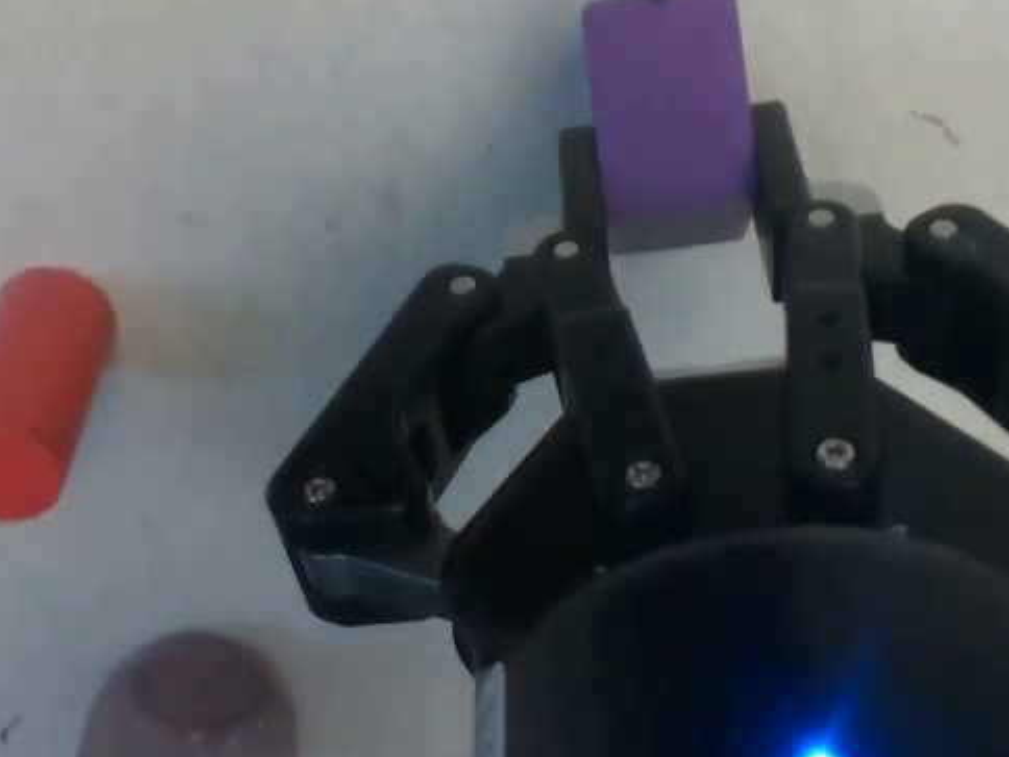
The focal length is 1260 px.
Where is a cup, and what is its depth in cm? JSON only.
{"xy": [176, 747], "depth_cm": 38.2}
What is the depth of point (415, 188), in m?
0.32
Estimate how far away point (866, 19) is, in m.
0.30
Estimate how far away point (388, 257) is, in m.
0.33
